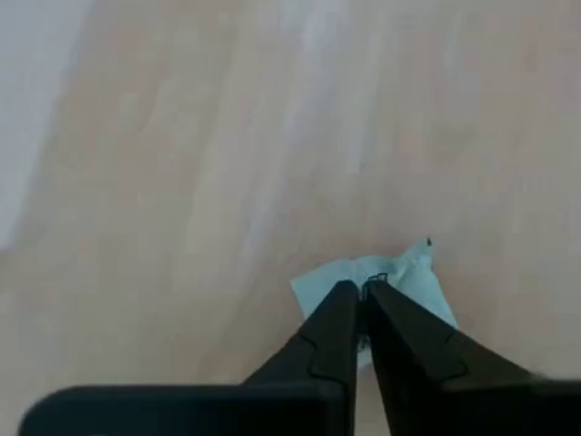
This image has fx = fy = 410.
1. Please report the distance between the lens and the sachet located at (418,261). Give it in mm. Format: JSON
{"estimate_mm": 117}
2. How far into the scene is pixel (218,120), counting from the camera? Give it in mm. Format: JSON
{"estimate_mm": 129}
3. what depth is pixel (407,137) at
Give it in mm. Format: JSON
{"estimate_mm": 126}
